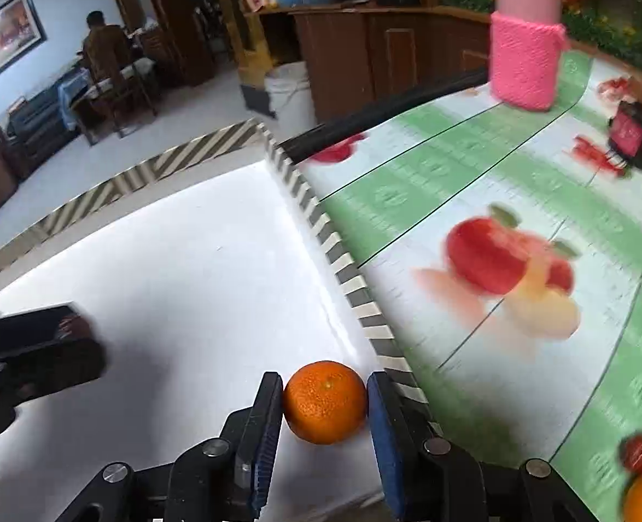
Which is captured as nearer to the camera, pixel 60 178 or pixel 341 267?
pixel 341 267

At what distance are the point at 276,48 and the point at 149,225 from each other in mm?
1916

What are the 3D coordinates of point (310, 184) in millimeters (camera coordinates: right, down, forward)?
(-7, -54, 233)

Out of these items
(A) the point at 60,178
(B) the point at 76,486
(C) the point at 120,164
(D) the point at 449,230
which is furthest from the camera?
(A) the point at 60,178

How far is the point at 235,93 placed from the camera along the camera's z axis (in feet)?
8.432

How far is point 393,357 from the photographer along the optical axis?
0.404ft

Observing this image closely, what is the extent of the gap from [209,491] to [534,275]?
181mm

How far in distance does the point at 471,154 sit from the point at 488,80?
20.0cm

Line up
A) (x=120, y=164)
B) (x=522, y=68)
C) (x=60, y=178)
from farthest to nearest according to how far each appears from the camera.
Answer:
(x=60, y=178)
(x=120, y=164)
(x=522, y=68)

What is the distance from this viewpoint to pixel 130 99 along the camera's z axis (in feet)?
8.430

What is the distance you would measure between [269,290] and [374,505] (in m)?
0.112

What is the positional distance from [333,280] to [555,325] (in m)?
0.119

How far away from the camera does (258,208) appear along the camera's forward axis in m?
0.211

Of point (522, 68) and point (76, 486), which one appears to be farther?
point (522, 68)

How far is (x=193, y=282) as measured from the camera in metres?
0.180

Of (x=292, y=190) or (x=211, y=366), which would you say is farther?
(x=292, y=190)

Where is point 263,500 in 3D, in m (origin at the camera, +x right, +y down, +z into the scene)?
(-0.014, 0.058, 0.066)

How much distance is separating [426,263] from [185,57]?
372.6 cm

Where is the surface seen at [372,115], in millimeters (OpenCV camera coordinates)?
(45, -130, 279)

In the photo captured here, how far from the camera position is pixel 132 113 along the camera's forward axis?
105.27 inches

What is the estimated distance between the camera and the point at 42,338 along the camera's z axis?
105mm

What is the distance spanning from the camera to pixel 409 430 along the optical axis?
0.082m

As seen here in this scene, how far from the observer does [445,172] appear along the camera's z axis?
22.7cm
